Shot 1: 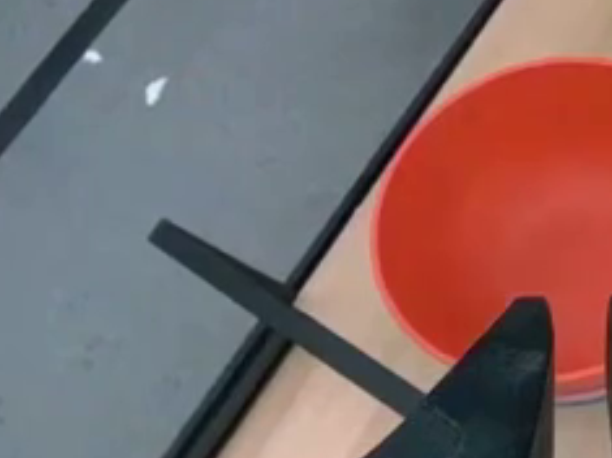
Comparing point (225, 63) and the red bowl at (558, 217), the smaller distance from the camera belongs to the red bowl at (558, 217).
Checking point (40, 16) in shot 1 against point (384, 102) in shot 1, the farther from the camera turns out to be point (40, 16) in shot 1.
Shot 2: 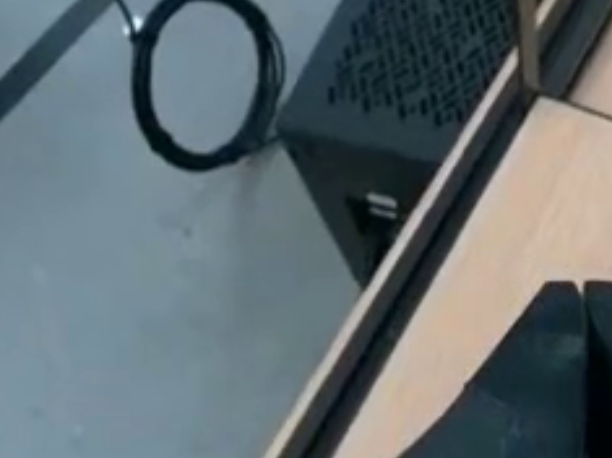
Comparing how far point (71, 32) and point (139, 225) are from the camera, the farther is point (71, 32).
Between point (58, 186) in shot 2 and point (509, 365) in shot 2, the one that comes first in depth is point (509, 365) in shot 2.
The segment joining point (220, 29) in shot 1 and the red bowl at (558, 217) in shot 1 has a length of one hundred forty-two centimetres.
